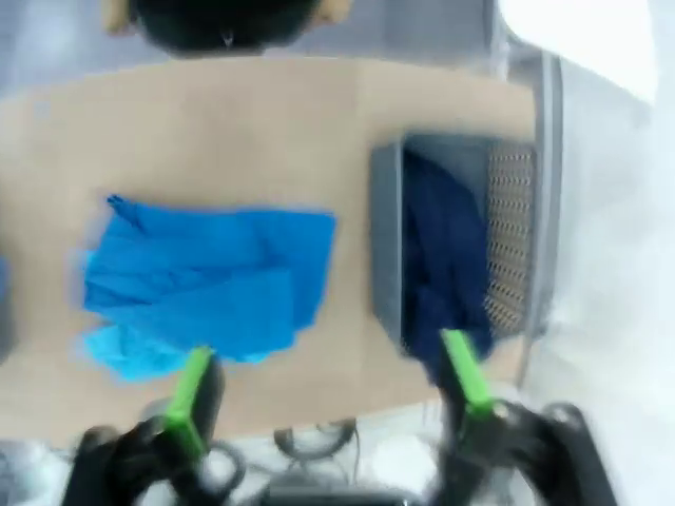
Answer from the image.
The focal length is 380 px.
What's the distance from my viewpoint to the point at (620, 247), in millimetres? 1316 millimetres
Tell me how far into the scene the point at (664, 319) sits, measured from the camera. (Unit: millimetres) 1085 millimetres
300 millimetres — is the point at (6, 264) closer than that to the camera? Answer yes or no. no
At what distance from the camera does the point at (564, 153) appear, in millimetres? 1596 millimetres
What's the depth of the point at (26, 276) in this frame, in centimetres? 45.2 centimetres
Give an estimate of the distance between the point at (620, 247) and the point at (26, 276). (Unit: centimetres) 189.1 centimetres
